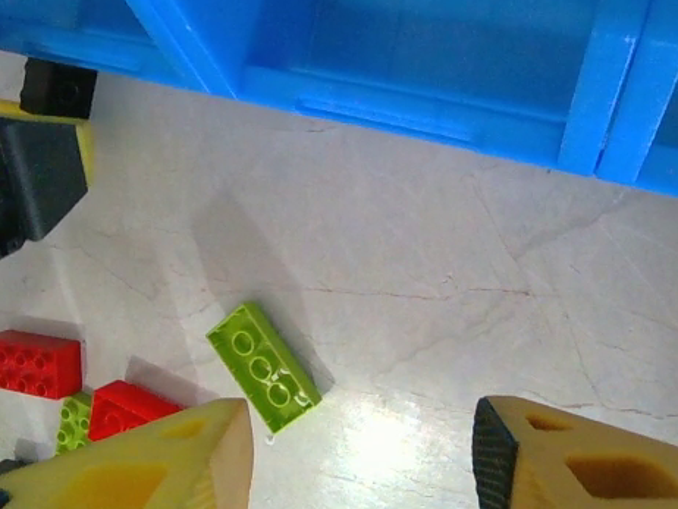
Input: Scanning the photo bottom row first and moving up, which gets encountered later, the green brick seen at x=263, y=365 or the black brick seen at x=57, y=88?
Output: the black brick
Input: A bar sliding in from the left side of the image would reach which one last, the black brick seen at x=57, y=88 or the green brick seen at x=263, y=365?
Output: the green brick
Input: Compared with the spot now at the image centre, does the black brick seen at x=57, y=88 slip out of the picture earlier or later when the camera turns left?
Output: later
